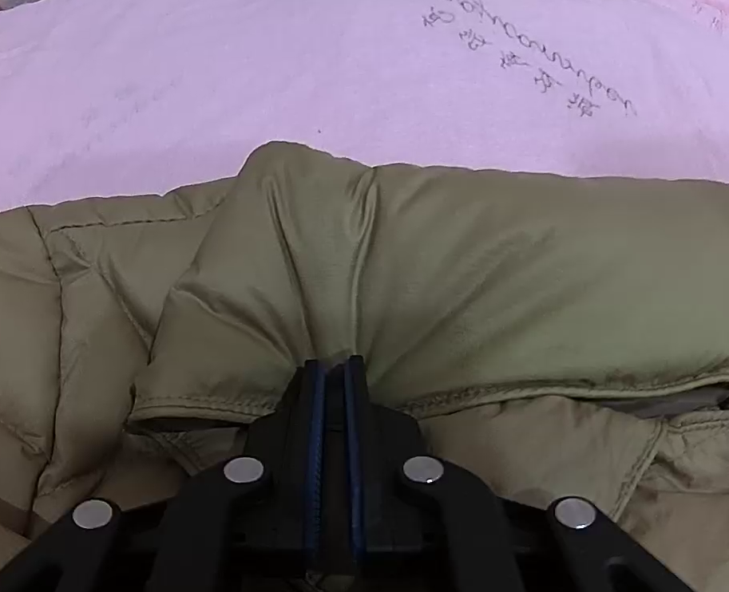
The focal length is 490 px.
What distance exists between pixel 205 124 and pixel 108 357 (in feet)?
0.317

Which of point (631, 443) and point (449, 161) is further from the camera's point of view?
point (449, 161)

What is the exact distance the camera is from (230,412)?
0.097 meters

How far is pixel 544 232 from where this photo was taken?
0.112 meters

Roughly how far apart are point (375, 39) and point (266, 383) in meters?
0.143

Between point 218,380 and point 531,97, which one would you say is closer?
point 218,380

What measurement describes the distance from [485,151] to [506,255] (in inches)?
2.18

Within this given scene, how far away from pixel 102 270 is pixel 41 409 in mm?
40

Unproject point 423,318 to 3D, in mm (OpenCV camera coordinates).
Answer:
(13, 5, 109)

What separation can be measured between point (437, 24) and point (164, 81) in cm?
11.5

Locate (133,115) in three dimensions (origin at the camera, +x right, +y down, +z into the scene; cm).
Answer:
(-8.9, -6.8, 16.5)

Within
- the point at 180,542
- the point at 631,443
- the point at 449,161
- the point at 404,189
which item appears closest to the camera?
the point at 180,542

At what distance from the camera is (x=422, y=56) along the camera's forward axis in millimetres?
172

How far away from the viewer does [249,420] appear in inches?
3.86

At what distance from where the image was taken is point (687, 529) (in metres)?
0.083

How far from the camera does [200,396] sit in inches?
3.81

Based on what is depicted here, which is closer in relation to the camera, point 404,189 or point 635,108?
point 404,189

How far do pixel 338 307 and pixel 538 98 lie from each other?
4.52 inches

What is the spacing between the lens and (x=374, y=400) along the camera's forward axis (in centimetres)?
11.0

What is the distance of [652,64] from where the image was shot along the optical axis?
0.179 m

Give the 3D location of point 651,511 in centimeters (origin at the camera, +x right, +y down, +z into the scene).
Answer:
(6.4, 4.9, 8.8)

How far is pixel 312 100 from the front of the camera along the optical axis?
0.163 meters

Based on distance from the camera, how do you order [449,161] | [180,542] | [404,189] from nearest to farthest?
[180,542] < [404,189] < [449,161]
